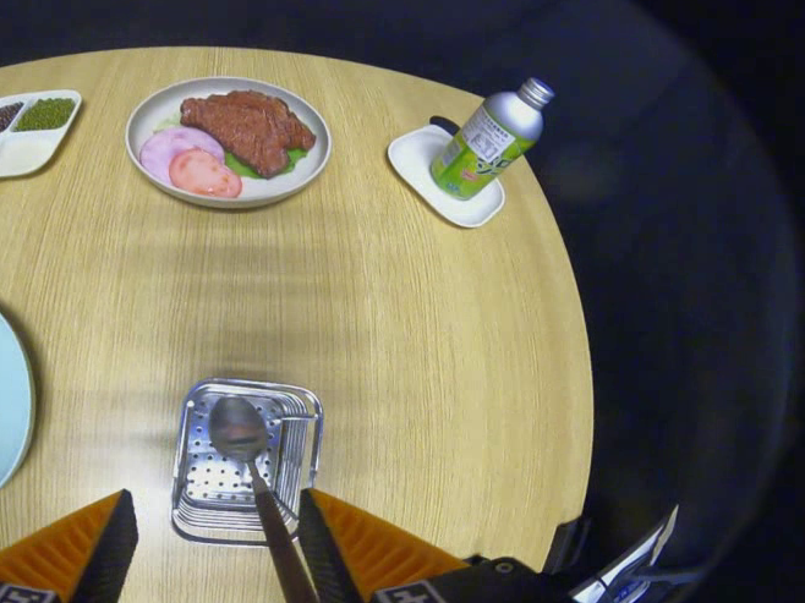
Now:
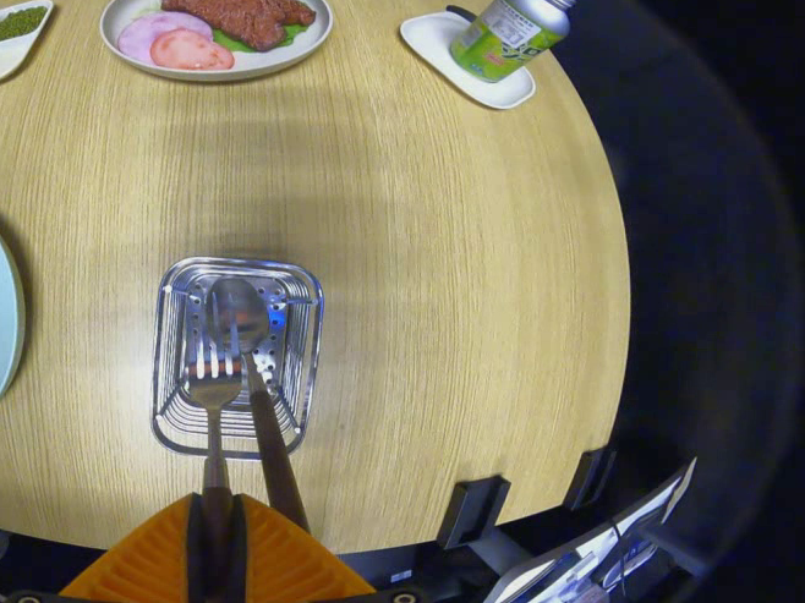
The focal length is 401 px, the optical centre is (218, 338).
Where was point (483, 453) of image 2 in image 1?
[461, 538]
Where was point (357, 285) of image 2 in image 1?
[343, 403]
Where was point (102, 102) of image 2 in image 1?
[121, 216]
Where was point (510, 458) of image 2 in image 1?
[487, 539]
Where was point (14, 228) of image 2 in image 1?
[29, 330]
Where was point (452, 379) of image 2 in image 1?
[427, 480]
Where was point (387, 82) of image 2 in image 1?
[374, 212]
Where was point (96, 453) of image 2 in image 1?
hidden
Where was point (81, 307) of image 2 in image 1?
[89, 412]
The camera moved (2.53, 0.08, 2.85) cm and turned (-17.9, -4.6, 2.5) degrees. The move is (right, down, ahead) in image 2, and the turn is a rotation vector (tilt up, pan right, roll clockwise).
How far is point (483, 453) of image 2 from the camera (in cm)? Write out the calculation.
Match in image 1: (461, 538)
Lens distortion: too large to triangulate
Depth ≈ 27.5 cm
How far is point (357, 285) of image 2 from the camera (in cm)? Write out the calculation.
Match in image 1: (343, 403)
Lens distortion: too large to triangulate
Depth ≈ 26.7 cm
